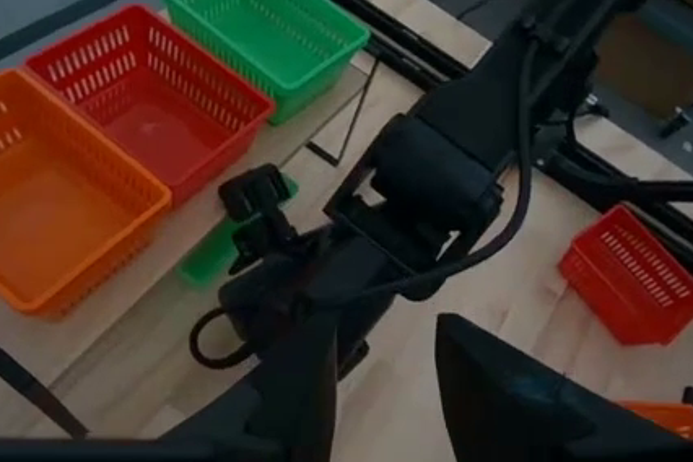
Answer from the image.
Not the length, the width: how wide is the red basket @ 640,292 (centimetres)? The red basket @ 640,292: about 15.4 cm.
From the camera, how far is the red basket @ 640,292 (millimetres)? Roughly 670 mm from the viewpoint.
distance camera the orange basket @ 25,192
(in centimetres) Around 37.7 cm.
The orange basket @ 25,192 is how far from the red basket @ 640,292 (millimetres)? I get 681 mm.
